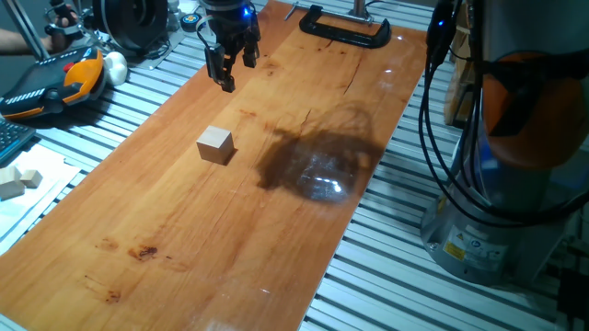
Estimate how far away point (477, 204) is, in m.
0.67
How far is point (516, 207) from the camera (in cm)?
64.9
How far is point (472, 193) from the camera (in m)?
0.68
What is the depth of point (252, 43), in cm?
81.8
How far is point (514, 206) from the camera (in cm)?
65.0
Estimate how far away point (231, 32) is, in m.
0.73
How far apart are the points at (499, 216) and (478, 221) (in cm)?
3.4
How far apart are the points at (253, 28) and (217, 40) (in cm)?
10.0
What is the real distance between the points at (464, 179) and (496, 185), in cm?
4.9
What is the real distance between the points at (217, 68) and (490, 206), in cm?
50.9
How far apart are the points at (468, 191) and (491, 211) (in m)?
0.04
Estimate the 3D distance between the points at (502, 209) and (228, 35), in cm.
53.2
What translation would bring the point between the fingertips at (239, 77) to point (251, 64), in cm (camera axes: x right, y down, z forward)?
2.2, -3.1, 2.1
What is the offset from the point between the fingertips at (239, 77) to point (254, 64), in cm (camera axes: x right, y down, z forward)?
2.8, -3.0, 1.7
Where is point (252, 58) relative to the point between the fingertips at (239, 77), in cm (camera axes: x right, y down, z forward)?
2.5, -4.0, 0.7
